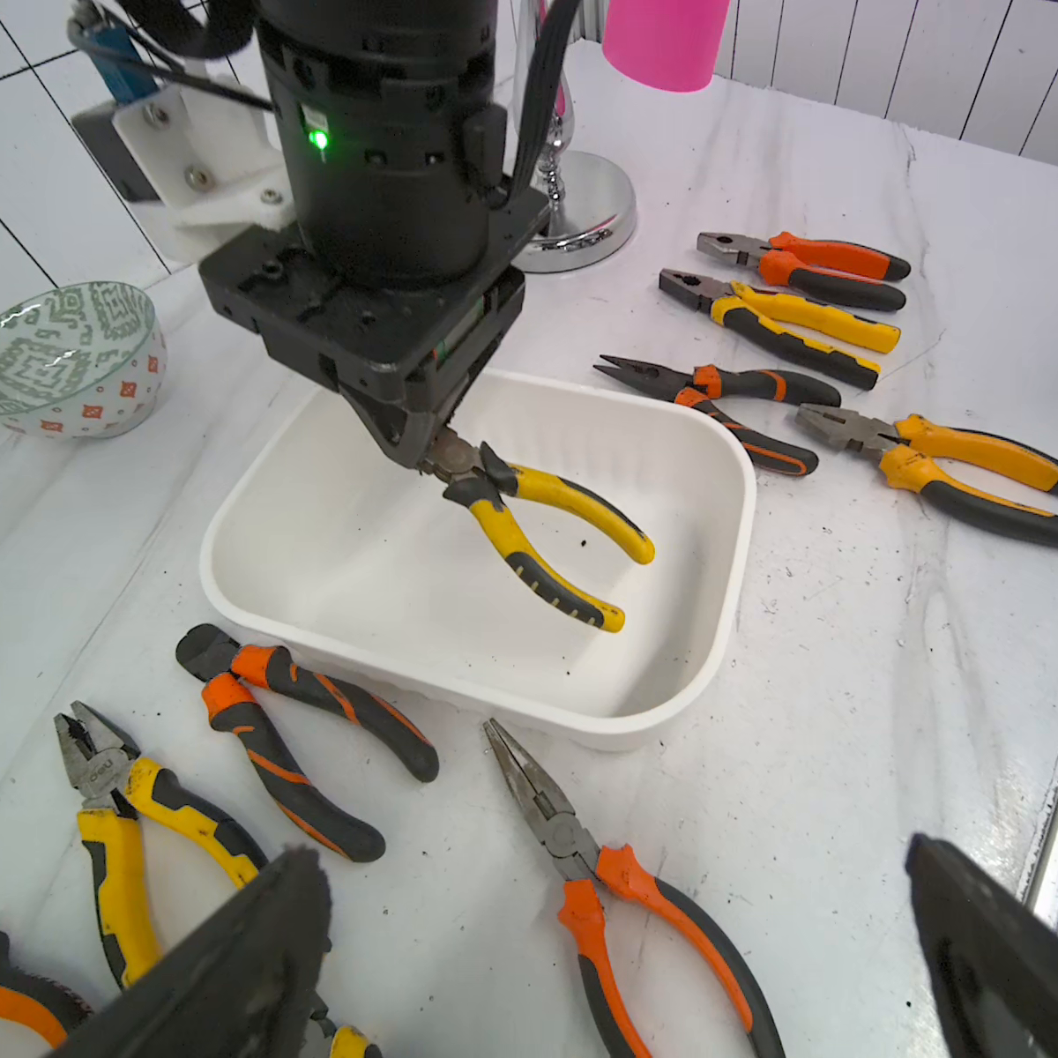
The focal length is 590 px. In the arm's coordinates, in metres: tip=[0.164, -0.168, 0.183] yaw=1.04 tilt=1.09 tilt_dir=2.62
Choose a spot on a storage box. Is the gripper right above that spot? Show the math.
Storage box: at (726, 588)
Spot straight below the gripper: (613, 937)
Offset right in the picture: about 0.050 m
Offset up in the picture: about 0.109 m
Picture right, in the arm's axes = (cos(yaw), sin(yaw)) = (cos(1.04), sin(1.04)) = (0.506, 0.862)
Picture up, in the arm's axes = (-sin(yaw), cos(yaw)) = (-0.862, 0.506)
Move = offset right * picture right + offset up * picture up = 0.050 * (0.506, 0.862) + 0.109 * (-0.862, 0.506) = (-0.069, 0.098) m
Goal = tip + move = (0.164, -0.168) + (-0.069, 0.098) = (0.095, -0.070) m
Distance to move = sqrt((-0.069)^2 + 0.098^2) = 0.120 m
Lined up (within 0.02 m)? 0.120 >= 0.02, so no
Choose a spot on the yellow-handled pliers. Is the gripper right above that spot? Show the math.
Yellow-handled pliers: at (490, 519)
Spot straight below the gripper: (613, 937)
Offset right in the picture: about -0.044 m
Offset up in the picture: about 0.125 m
Picture right, in the arm's axes = (cos(yaw), sin(yaw)) = (cos(1.04), sin(1.04)) = (0.506, 0.862)
Picture up, in the arm's axes = (-sin(yaw), cos(yaw)) = (-0.862, 0.506)
Move = offset right * picture right + offset up * picture up = -0.044 * (0.506, 0.862) + 0.125 * (-0.862, 0.506) = (-0.130, 0.025) m
Goal = tip + move = (0.164, -0.168) + (-0.130, 0.025) = (0.034, -0.143) m
Distance to move = sqrt((-0.130)^2 + 0.025^2) = 0.132 m
Lined up (within 0.02 m)? 0.132 >= 0.02, so no
